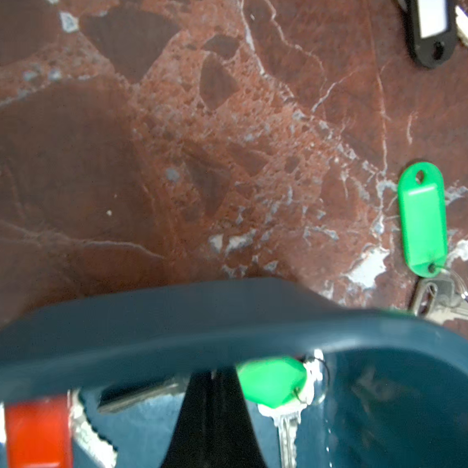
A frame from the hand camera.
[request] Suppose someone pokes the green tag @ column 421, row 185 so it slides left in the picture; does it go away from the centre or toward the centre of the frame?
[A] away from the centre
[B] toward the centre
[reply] B
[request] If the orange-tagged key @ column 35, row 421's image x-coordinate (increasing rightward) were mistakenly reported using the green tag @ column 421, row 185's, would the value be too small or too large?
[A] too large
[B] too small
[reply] A
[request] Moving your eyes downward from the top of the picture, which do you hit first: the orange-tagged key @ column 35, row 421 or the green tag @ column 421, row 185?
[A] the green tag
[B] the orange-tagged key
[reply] A
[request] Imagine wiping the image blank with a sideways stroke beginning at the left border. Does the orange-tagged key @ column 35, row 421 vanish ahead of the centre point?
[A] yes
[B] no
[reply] A
